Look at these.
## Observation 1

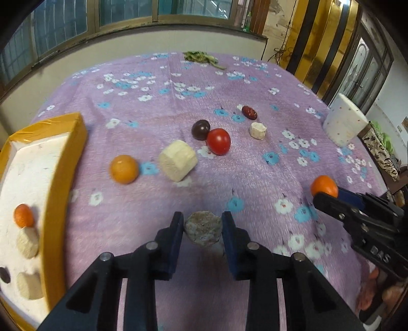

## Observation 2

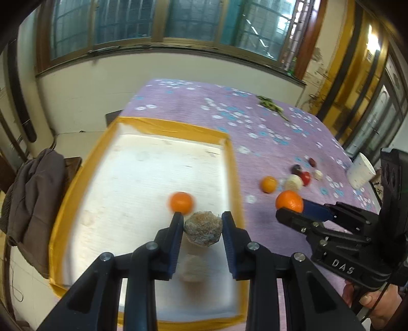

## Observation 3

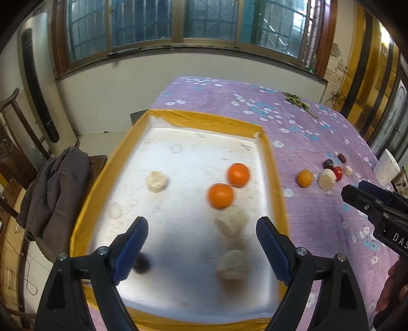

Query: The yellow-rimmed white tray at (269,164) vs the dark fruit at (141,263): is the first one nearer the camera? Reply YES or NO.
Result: NO
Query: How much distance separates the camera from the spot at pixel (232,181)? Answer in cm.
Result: 21.8 cm
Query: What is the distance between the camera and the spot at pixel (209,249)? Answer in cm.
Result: 16.8 cm
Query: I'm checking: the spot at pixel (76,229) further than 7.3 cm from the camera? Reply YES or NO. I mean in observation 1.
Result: YES
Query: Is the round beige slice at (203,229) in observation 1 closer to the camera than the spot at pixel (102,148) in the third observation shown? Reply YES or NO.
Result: YES
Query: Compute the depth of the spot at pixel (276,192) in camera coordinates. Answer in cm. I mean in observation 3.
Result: 19.6 cm
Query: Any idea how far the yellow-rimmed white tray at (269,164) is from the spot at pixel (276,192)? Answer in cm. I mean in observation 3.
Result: 5.3 cm
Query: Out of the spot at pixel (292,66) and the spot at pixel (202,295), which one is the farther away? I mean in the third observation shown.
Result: the spot at pixel (292,66)
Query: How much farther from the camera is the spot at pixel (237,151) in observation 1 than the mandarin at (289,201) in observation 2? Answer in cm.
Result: 5.4 cm
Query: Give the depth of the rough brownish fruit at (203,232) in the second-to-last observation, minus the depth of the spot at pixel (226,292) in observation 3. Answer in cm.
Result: -2.6 cm
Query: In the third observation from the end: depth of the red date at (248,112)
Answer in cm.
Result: 23.7 cm
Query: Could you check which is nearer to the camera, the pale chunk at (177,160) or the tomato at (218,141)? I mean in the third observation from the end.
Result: the pale chunk
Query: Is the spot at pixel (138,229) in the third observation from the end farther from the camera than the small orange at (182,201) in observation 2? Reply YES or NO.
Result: NO
